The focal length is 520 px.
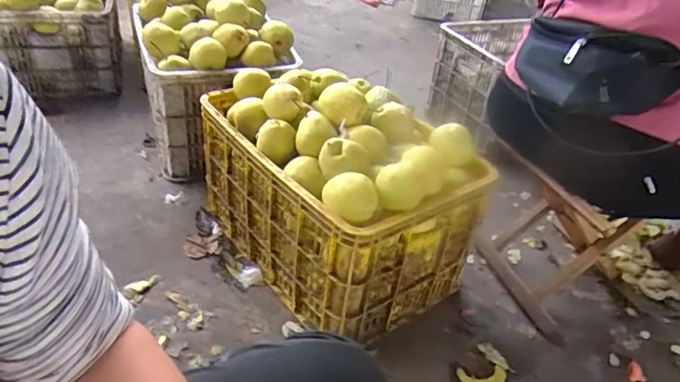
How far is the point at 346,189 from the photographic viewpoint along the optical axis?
0.82 metres

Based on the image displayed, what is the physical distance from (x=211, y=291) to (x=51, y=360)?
76.0cm

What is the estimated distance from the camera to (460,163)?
3.148ft

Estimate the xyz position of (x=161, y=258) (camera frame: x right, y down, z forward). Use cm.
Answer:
(-38.6, 14.7, 112.7)

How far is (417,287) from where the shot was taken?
1009 millimetres

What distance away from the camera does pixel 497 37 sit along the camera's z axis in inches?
69.70

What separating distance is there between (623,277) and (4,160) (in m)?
1.28

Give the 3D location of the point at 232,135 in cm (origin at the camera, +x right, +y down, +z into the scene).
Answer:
(-20.6, -10.6, 99.8)

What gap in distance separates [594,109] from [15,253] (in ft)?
2.71

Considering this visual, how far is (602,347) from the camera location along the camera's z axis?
3.431 feet

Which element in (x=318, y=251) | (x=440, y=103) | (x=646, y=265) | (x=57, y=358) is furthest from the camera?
(x=440, y=103)

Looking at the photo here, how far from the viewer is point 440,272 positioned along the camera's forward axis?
1042mm

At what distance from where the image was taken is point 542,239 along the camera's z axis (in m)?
1.32

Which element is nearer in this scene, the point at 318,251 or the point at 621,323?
the point at 318,251

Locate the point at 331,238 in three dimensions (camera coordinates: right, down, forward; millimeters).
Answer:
(-13, 75, 824)

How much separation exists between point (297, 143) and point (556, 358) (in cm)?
65.0

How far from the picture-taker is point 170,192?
131.8 centimetres

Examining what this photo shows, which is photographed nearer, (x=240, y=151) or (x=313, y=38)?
(x=240, y=151)

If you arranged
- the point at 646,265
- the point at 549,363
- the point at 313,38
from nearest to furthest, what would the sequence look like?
1. the point at 549,363
2. the point at 646,265
3. the point at 313,38

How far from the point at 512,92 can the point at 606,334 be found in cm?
53.6

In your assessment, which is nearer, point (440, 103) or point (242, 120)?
point (242, 120)

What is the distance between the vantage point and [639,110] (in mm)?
805

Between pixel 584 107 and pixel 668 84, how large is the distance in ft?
0.39
